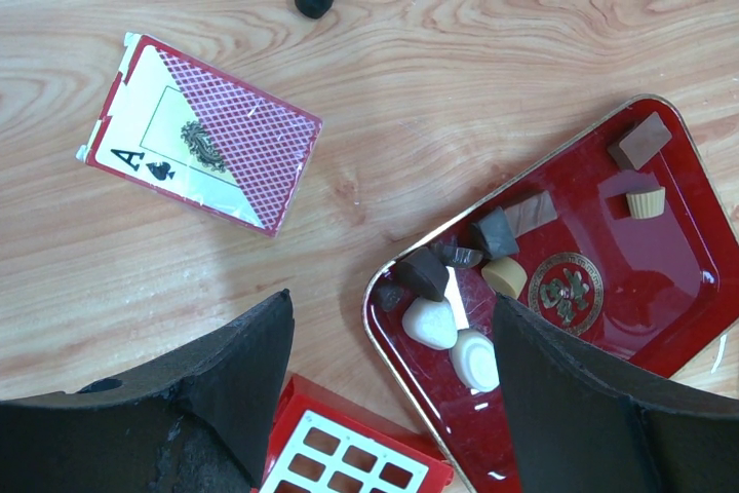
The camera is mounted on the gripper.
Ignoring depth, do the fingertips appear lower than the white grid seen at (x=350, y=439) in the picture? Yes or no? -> no
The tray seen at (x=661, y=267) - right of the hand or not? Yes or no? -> yes
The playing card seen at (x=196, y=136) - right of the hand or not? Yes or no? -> no
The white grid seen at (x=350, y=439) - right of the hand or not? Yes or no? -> no
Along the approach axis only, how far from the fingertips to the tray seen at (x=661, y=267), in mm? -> around 101 millimeters
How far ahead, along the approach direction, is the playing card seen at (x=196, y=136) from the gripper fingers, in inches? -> around 3.6 inches
